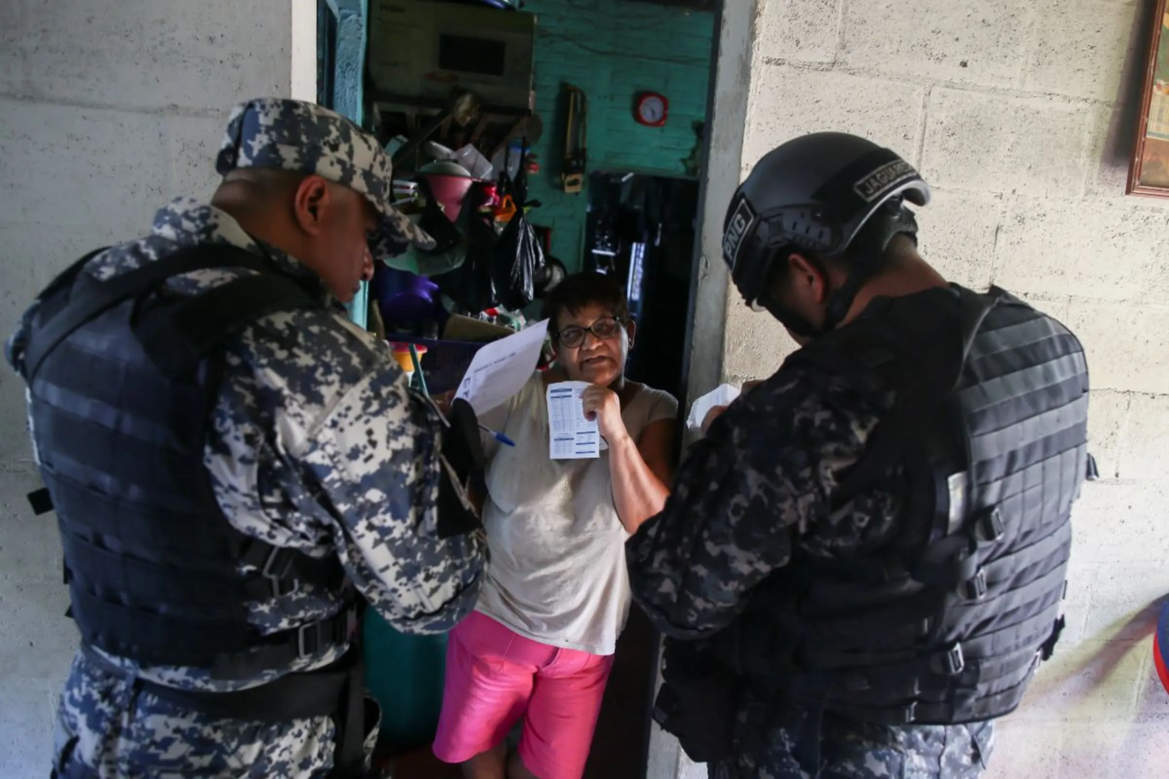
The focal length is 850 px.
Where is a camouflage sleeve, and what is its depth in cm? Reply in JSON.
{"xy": [744, 507], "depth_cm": 95.4}
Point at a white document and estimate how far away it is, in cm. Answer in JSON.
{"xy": [501, 368], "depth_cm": 137.8}
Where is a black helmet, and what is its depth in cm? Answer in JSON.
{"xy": [819, 214], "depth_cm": 98.5}
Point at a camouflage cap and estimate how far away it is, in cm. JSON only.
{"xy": [320, 158], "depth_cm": 96.4}
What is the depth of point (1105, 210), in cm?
150.4
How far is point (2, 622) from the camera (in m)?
1.465
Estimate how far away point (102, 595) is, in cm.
96.0
